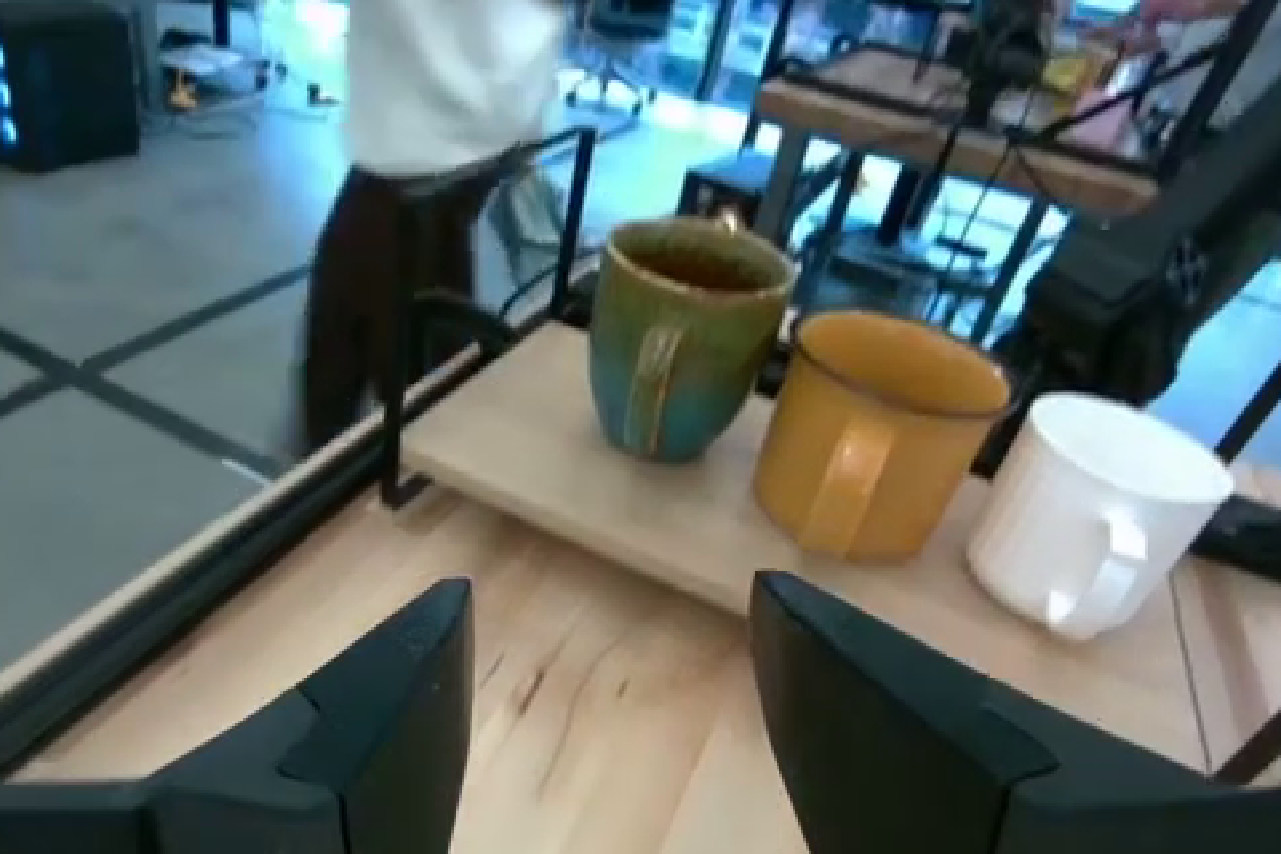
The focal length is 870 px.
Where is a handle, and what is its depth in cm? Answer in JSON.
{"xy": [1082, 612], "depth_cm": 37.2}
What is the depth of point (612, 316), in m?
0.43
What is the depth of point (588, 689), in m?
0.40
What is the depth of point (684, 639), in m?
0.44
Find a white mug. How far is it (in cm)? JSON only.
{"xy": [1111, 492], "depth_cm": 36.3}
